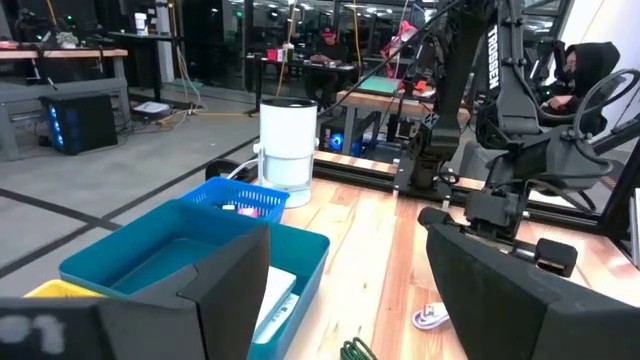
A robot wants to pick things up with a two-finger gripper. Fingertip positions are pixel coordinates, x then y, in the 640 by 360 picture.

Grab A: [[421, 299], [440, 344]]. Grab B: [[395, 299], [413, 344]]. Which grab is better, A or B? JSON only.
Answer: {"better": "A", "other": "misses"}

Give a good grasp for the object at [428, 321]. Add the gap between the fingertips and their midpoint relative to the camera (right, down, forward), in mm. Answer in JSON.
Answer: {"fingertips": [[410, 313], [450, 330]], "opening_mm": 48, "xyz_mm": [130, 167, 388]}

